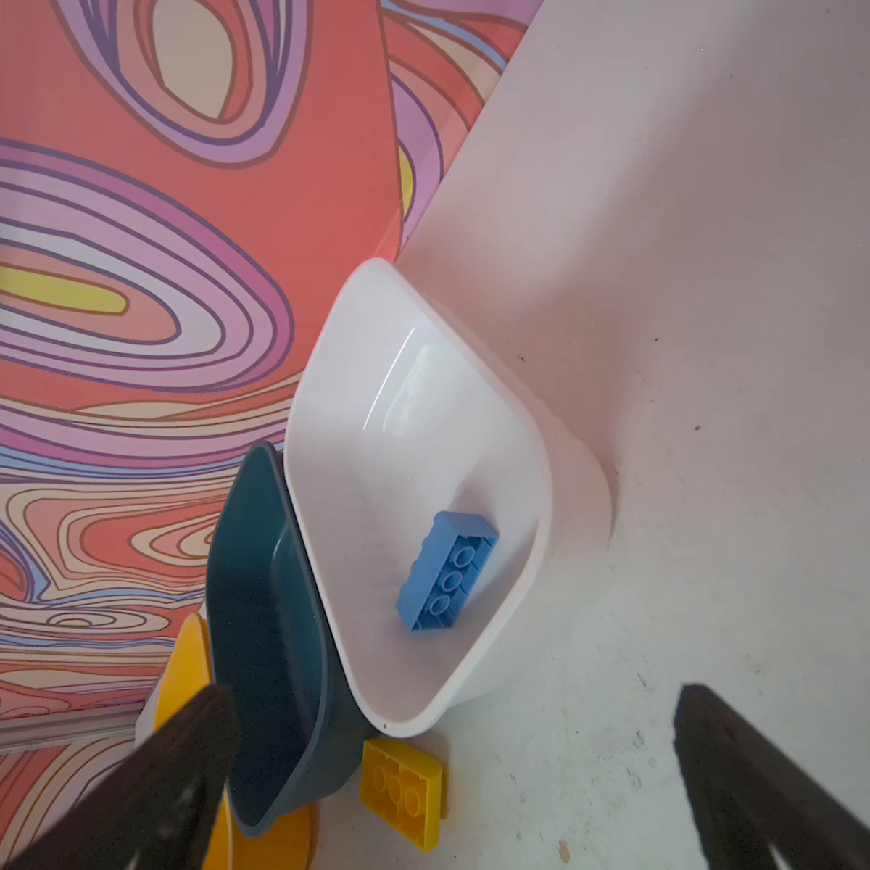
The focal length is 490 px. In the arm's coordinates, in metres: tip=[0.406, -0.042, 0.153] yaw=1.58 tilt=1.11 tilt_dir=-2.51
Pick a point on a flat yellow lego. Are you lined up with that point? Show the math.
Flat yellow lego: pixel (402, 787)
Where the gripper would land if lowered vertically: (730, 665)
Offset right in the picture ~ -0.175 m
Offset up in the picture ~ -0.064 m
Picture right, in the arm's axes = (cos(yaw), sin(yaw)) = (cos(1.58), sin(1.58)) = (-0.009, 1.000)
Picture up, in the arm's axes = (-sin(yaw), cos(yaw)) = (-1.000, -0.009)
Move = offset right * picture right + offset up * picture up = -0.175 * (-0.009, 1.000) + (-0.064) * (-1.000, -0.009) = (0.066, -0.174) m
Target = tip + move = (0.406, -0.042) + (0.066, -0.174) = (0.472, -0.216) m
Length of the move = sqrt(0.066**2 + (-0.174)**2) = 0.186 m
Lined up (within 0.02 m)? 0.186 >= 0.02, so no
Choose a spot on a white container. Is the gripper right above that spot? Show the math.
White container: pixel (354, 421)
Where the gripper would land if lowered vertically: (730, 665)
Offset right in the picture ~ -0.243 m
Offset up in the picture ~ 0.156 m
Picture right, in the arm's axes = (cos(yaw), sin(yaw)) = (cos(1.58), sin(1.58)) = (-0.009, 1.000)
Picture up, in the arm's axes = (-sin(yaw), cos(yaw)) = (-1.000, -0.009)
Move = offset right * picture right + offset up * picture up = -0.243 * (-0.009, 1.000) + 0.156 * (-1.000, -0.009) = (-0.154, -0.244) m
Target = tip + move = (0.406, -0.042) + (-0.154, -0.244) = (0.252, -0.286) m
Length of the move = sqrt((-0.154)**2 + (-0.244)**2) = 0.289 m
Lined up (within 0.02 m)? 0.289 >= 0.02, so no
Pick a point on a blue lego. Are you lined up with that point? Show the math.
Blue lego: pixel (448, 573)
Where the gripper would land if lowered vertically: (730, 665)
Offset right in the picture ~ -0.126 m
Offset up in the picture ~ 0.038 m
Picture right, in the arm's axes = (cos(yaw), sin(yaw)) = (cos(1.58), sin(1.58)) = (-0.009, 1.000)
Picture up, in the arm's axes = (-sin(yaw), cos(yaw)) = (-1.000, -0.009)
Move = offset right * picture right + offset up * picture up = -0.126 * (-0.009, 1.000) + 0.038 * (-1.000, -0.009) = (-0.037, -0.126) m
Target = tip + move = (0.406, -0.042) + (-0.037, -0.126) = (0.369, -0.168) m
Length of the move = sqrt((-0.037)**2 + (-0.126)**2) = 0.131 m
Lined up (within 0.02 m)? 0.131 >= 0.02, so no
